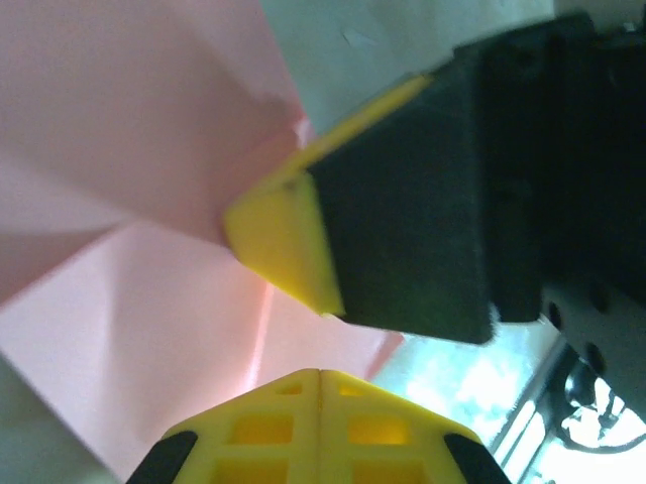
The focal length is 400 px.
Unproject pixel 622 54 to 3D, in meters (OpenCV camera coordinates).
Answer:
(0.052, -0.032, 0.067)

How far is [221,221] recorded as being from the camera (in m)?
0.11

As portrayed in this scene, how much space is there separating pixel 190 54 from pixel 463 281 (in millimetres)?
87

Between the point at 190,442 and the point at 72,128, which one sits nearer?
the point at 190,442

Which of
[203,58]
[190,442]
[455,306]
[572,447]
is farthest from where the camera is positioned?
[572,447]

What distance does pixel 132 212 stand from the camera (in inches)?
3.75

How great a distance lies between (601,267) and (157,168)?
0.328 ft

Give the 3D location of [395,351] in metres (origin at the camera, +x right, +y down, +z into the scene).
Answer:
(0.032, 0.043, 0.163)

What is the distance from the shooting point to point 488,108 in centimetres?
7.6

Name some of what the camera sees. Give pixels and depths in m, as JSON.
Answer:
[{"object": "creased paper", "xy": [131, 303], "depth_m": 0.096}]

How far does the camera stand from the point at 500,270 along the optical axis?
86 mm

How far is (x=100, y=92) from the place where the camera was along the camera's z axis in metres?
0.09

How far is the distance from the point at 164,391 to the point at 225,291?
0.03 metres

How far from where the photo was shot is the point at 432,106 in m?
0.07

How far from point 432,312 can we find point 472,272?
0.01 m

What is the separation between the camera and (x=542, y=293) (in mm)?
88

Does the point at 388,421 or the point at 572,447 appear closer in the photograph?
the point at 388,421

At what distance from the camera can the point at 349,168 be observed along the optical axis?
7.5cm
